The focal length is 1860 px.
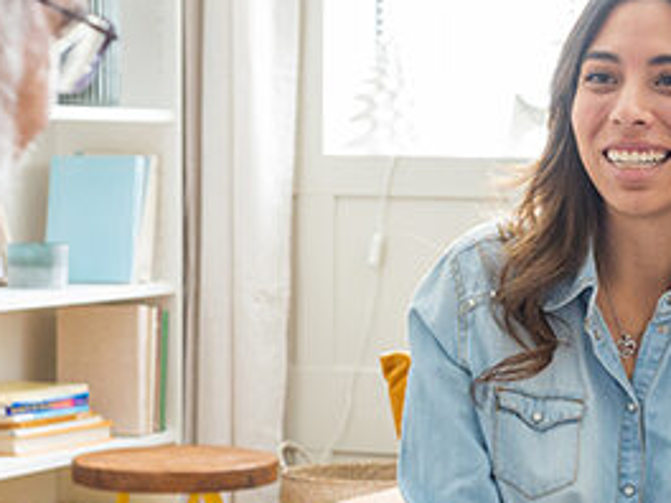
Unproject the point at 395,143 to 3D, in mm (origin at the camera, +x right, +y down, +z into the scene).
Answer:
(139, -246, 4276)

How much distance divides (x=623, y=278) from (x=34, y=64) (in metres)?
1.26

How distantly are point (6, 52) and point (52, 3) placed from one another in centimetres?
3

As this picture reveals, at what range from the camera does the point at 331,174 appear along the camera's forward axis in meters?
4.28

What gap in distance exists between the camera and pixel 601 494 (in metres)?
1.94

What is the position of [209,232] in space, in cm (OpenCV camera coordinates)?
(-27, -4, 419)

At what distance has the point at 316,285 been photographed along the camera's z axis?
14.1ft

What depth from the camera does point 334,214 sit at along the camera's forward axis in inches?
169

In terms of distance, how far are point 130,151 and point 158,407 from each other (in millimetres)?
554

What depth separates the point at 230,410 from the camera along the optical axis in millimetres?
4199

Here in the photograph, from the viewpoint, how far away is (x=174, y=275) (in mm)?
4038

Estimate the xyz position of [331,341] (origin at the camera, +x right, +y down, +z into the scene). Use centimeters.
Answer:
(-1, 21, 430)

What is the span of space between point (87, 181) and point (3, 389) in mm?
482

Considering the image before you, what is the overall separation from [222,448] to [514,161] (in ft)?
3.11

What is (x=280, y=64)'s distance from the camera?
421 centimetres

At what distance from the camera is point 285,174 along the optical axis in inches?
167

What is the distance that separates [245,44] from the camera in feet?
13.5

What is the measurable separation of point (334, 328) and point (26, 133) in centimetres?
341
